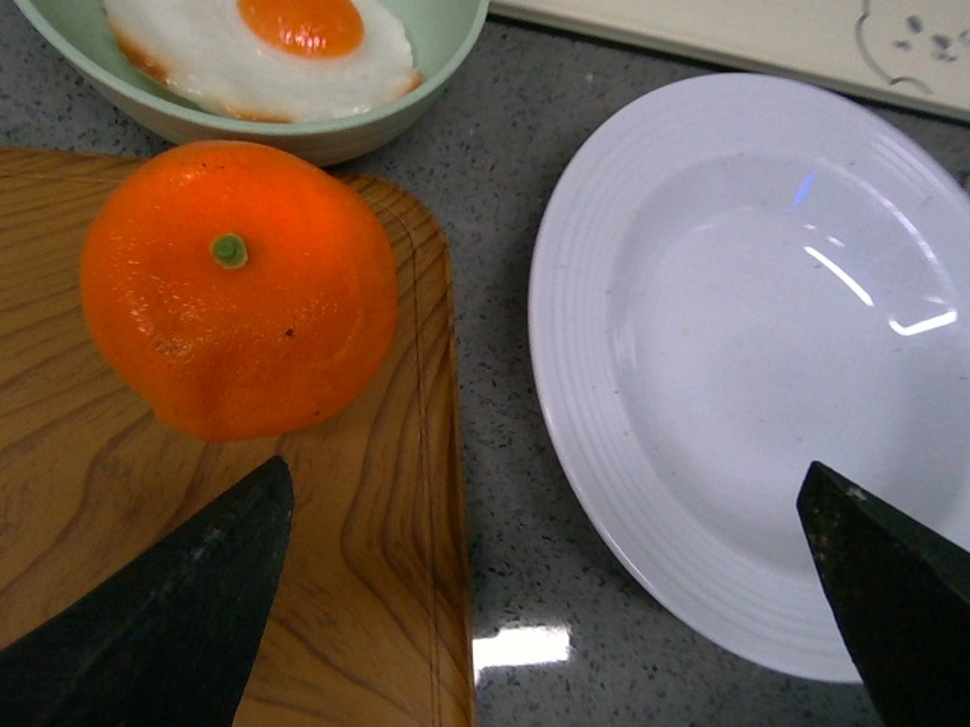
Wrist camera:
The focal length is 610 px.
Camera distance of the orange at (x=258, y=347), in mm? 132 millimetres or so.
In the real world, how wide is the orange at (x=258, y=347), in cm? Approximately 7.0 centimetres.
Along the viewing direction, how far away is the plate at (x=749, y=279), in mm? Its depth is about 250 millimetres.
